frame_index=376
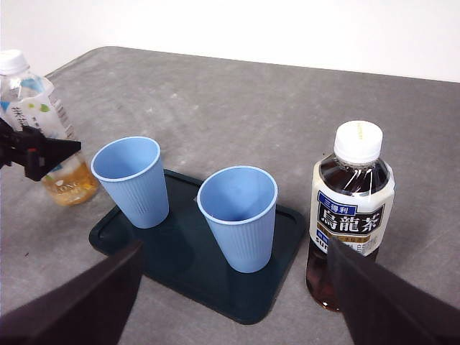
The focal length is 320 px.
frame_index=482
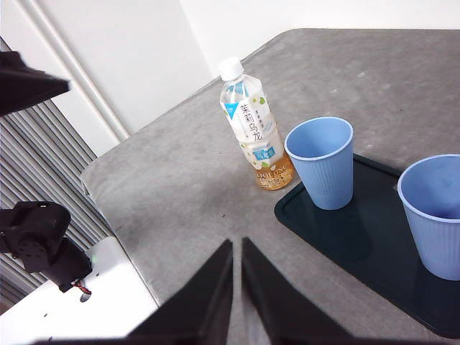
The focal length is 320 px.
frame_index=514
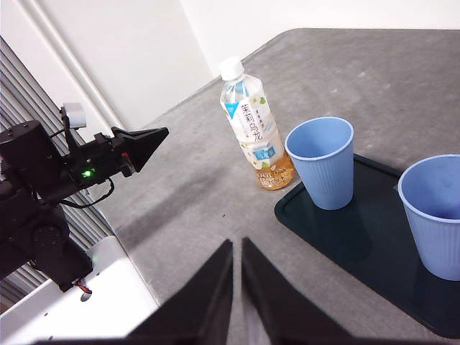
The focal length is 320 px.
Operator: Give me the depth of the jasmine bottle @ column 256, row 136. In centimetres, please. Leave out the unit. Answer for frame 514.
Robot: 43.4
